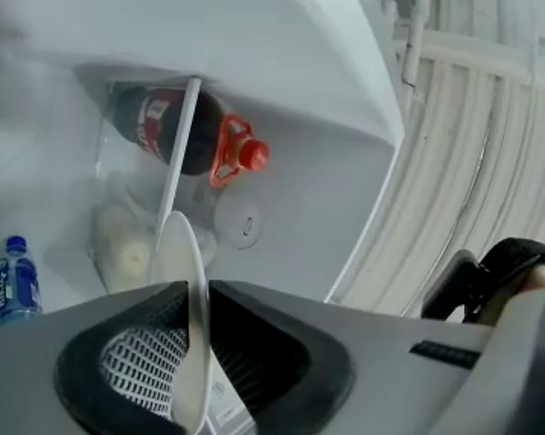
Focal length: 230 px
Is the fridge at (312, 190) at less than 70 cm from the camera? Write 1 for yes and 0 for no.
1
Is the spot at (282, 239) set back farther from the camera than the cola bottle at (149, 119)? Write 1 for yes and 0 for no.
1
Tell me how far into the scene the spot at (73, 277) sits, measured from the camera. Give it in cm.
35.1
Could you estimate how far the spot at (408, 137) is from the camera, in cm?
145.5
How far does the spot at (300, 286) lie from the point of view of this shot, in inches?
15.5
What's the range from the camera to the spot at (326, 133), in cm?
33.0
